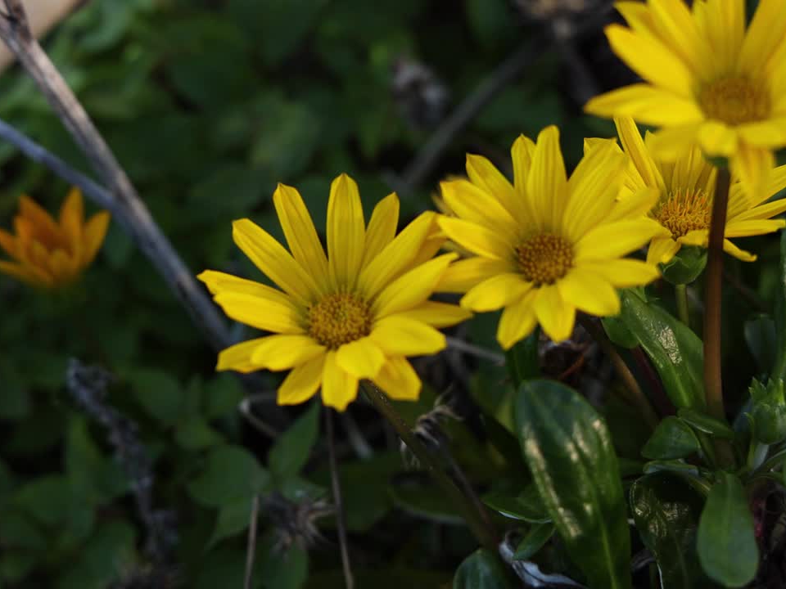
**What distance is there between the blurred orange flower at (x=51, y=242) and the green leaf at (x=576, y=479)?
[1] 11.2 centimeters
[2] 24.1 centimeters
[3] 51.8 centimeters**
2

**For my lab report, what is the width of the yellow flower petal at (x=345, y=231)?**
1.0 centimeters

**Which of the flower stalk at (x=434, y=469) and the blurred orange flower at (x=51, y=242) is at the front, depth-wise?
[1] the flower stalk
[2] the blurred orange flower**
1

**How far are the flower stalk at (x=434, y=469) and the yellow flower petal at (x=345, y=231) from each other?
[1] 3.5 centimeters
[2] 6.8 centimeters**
2

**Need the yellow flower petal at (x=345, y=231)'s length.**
2.9 centimeters

